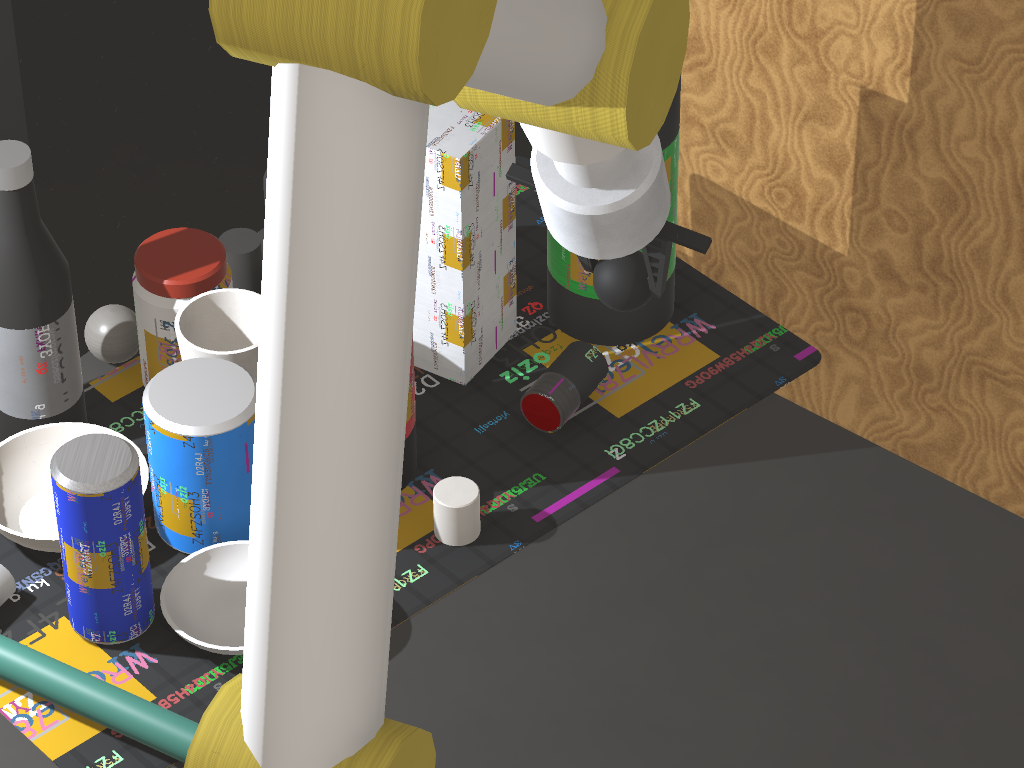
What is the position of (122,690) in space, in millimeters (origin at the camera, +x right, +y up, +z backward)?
(-233, -183, -2006)

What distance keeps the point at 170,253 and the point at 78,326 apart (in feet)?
4.373

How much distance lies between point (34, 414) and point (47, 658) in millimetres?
205

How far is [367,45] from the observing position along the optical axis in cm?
149.6

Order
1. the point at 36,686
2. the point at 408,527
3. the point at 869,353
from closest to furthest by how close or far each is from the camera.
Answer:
the point at 36,686
the point at 408,527
the point at 869,353

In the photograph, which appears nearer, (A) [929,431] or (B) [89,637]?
(B) [89,637]

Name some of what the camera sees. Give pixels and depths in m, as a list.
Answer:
- ball (112, 334): 2.247 m

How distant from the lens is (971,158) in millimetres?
2394

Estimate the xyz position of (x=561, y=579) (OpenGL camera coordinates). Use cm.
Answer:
(3.1, -12.3, -211.1)

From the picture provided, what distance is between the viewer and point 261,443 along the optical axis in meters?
1.636

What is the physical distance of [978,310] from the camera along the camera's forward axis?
8.103 ft

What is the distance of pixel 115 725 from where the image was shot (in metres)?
1.996

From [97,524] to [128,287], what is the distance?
157.2cm

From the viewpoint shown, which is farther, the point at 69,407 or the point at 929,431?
the point at 929,431

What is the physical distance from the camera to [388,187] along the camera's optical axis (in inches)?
61.23

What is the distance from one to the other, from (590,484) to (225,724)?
19.82 inches

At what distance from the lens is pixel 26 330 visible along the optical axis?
212.1 cm

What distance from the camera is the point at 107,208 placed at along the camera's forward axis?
11.993ft
